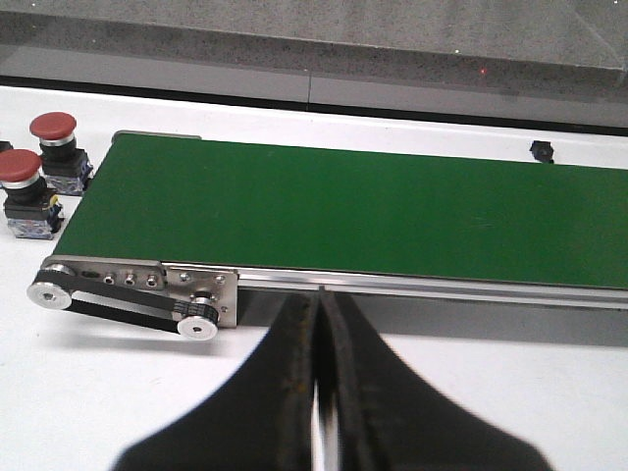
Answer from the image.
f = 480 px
**Does the surface at (264, 392) sit beyond the 6 in mark from the camera?
[a] No [b] Yes**
a

**Does the surface at (583, 111) sit beyond the 16 in mark from the camera?
[a] No [b] Yes**
b

**Does the surface at (546, 141) sit beyond the 10 in mark from the camera?
[a] Yes [b] No**
a

**Does the surface at (6, 206) sit beyond the 20 in mark from the camera?
[a] No [b] Yes**
a

